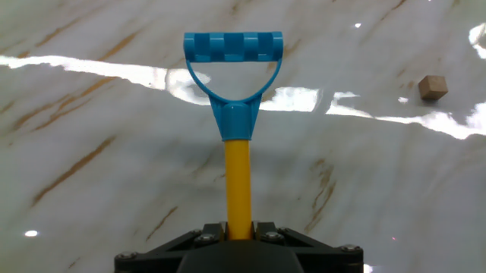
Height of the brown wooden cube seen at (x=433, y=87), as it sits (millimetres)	18
